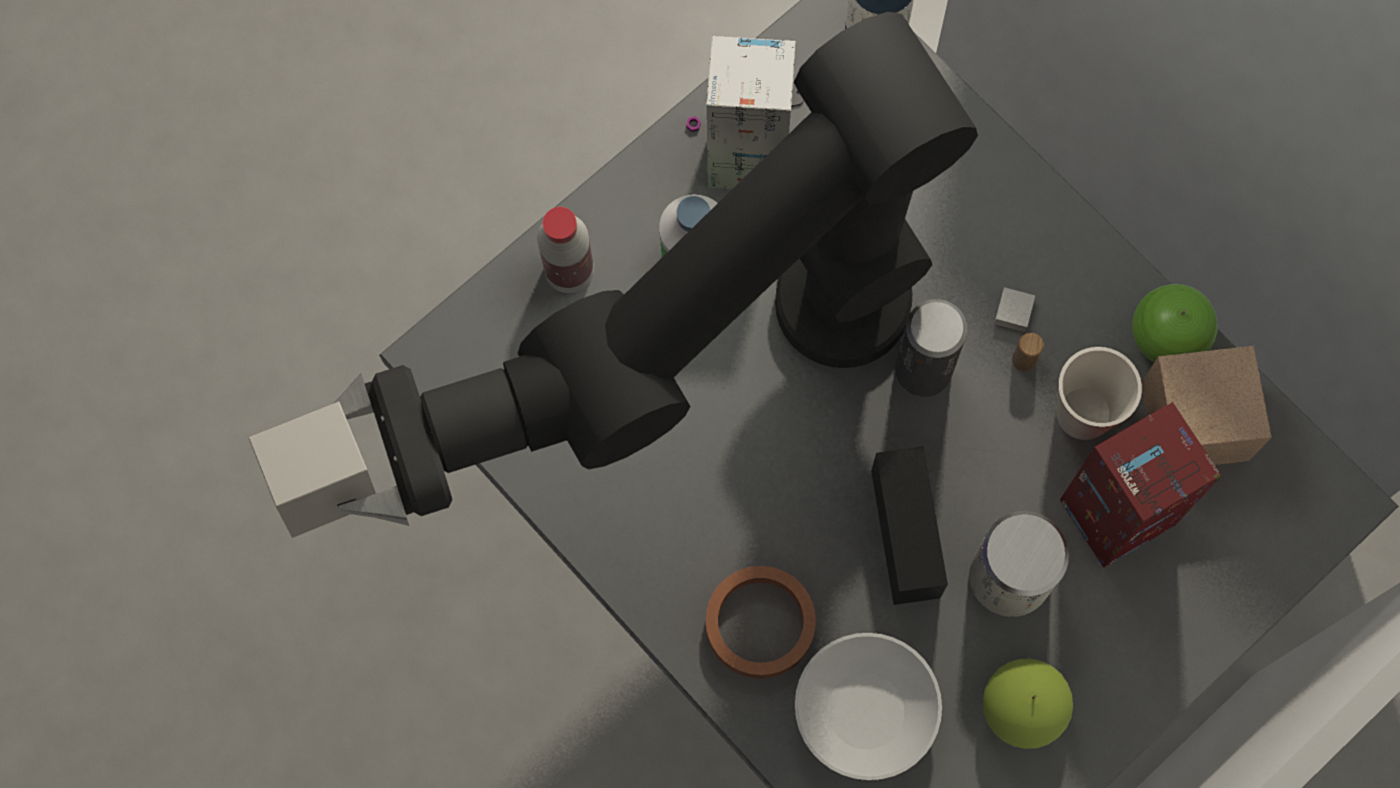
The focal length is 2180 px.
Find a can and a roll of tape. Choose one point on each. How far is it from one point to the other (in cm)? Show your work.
Can: at (930, 347), depth ≈ 188.4 cm
Roll of tape: at (772, 579), depth ≈ 194.2 cm
Gap in the image plane ≈ 24.5 cm
Depth gap = 194.2 − 188.4 = 5.8 cm
Distance = √(gap in the image plane² + depth gap²) = √(24.5² + 5.8²) = 25.2 cm
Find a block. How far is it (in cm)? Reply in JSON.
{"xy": [1014, 309], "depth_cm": 201.6}
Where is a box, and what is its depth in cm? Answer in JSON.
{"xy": [1139, 484], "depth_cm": 178.8}
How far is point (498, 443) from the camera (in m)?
1.655
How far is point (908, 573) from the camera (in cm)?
189.8
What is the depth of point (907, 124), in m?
1.550
